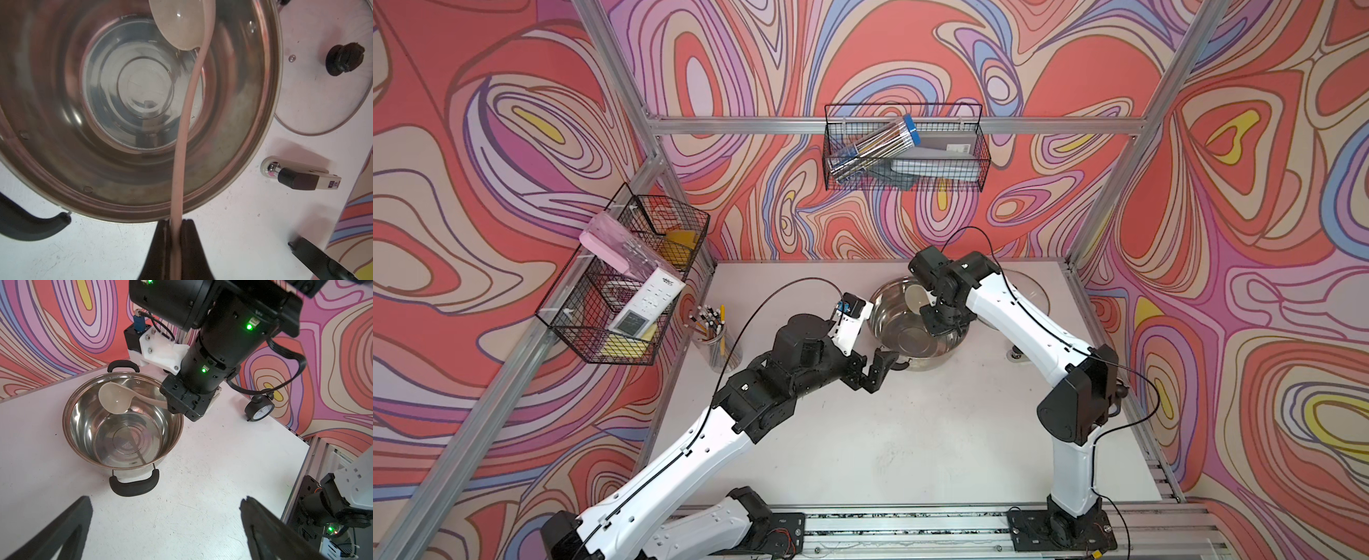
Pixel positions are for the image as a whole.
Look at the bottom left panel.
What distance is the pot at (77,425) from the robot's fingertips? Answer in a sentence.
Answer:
The gap from the gripper tips to the pot at (77,425) is around 310 millimetres.
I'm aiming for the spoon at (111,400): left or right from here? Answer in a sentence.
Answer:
The spoon at (111,400) lies to the gripper's left.
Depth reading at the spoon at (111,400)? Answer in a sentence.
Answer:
The camera sees the spoon at (111,400) at a depth of 430 millimetres.
